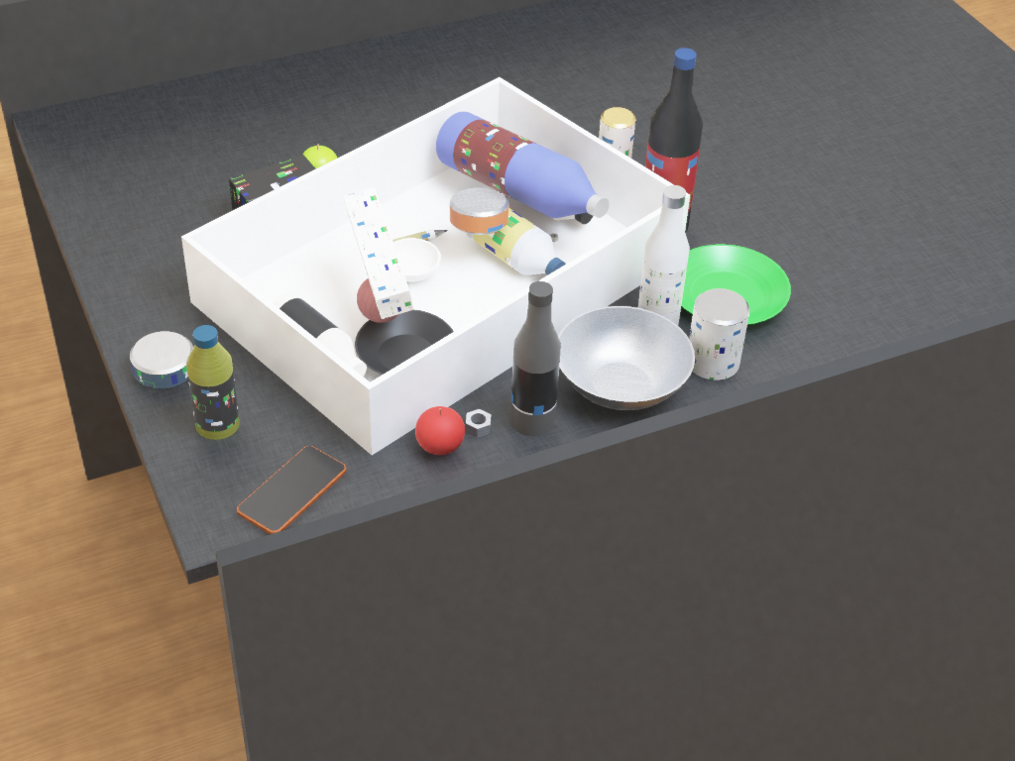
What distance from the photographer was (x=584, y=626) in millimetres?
1802

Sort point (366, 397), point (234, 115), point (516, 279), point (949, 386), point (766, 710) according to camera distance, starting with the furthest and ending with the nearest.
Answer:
point (234, 115) → point (516, 279) → point (766, 710) → point (366, 397) → point (949, 386)

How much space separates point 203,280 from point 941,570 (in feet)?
3.513

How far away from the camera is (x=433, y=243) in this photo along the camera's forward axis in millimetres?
2350

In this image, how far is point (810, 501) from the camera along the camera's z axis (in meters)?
1.829

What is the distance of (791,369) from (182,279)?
879 mm

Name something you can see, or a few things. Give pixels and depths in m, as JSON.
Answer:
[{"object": "bowl", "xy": [624, 357], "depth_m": 2.180}, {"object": "bottle", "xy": [521, 247], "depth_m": 2.256}]

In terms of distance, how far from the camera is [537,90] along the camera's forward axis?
265.4 cm

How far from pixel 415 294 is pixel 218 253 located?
28.5cm

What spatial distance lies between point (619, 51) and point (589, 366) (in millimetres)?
813

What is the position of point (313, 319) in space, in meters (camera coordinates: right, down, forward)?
(-0.262, -0.083, 2.128)

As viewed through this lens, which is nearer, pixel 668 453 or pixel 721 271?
pixel 668 453

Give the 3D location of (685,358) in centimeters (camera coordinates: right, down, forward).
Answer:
(24.1, -3.0, 212.7)

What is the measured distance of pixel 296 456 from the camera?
2.023 m

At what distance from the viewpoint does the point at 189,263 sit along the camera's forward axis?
2.179m

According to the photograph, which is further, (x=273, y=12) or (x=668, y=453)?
(x=273, y=12)

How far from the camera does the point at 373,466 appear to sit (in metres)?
2.026

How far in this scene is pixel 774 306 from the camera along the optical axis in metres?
2.250
